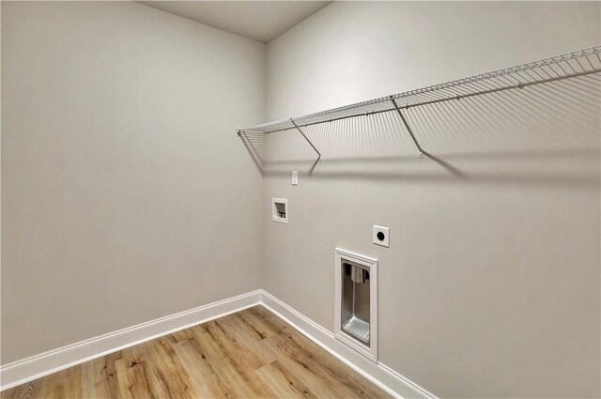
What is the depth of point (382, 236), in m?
1.690
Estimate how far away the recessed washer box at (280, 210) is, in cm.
255.5
